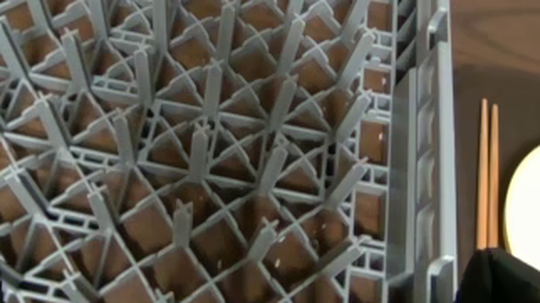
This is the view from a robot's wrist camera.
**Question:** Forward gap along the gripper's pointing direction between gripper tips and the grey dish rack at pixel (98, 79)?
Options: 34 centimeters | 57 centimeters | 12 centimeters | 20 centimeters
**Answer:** 34 centimeters

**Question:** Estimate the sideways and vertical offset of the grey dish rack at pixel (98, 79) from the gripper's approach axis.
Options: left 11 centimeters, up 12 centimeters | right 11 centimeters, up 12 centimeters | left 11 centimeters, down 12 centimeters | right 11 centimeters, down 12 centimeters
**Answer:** left 11 centimeters, down 12 centimeters

